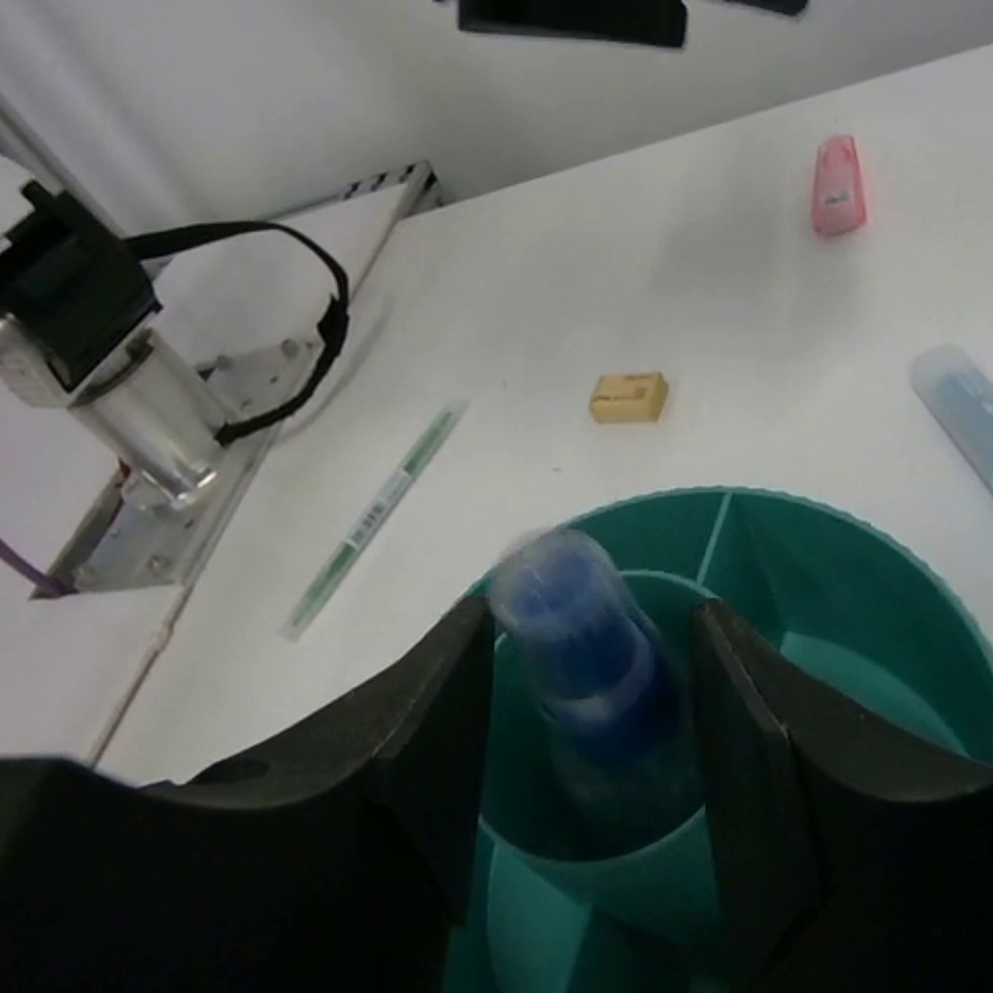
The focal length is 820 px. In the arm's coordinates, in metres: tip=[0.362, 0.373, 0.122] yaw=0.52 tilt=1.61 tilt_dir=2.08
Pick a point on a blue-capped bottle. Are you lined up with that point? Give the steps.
Blue-capped bottle: at (605, 681)
Spot straight below the gripper: (589, 624)
Offset right in the image ≈ 0.002 m
Offset up in the image ≈ -0.012 m
Image right, in the arm's axes = (cos(yaw), sin(yaw)) = (cos(0.52), sin(0.52)) = (0.868, 0.497)
Image up, in the arm's axes = (-sin(yaw), cos(yaw)) = (-0.497, 0.868)
Move = offset right × image right + offset up × image up = 0.002 × (0.868, 0.497) + (-0.012) × (-0.497, 0.868) = (0.008, -0.009) m
Target = tip + move = (0.362, 0.373) + (0.008, -0.009) = (0.370, 0.364) m
Length of the move = √(0.008² + (-0.009)²) = 0.012 m
Lined up (within 0.02 m)? 0.012 < 0.02, so yes
